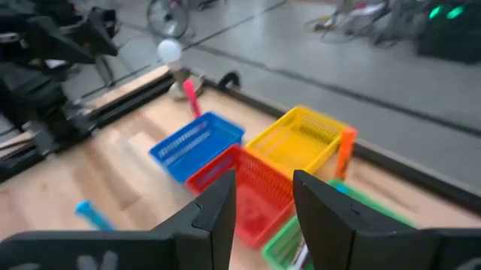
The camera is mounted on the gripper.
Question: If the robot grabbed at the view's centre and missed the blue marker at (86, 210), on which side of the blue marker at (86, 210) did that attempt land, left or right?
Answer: right

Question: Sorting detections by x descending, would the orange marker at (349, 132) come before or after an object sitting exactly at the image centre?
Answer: before

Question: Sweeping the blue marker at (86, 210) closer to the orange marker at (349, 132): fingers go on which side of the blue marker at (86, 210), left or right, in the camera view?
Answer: left

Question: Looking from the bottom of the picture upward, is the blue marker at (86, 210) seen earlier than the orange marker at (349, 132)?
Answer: yes

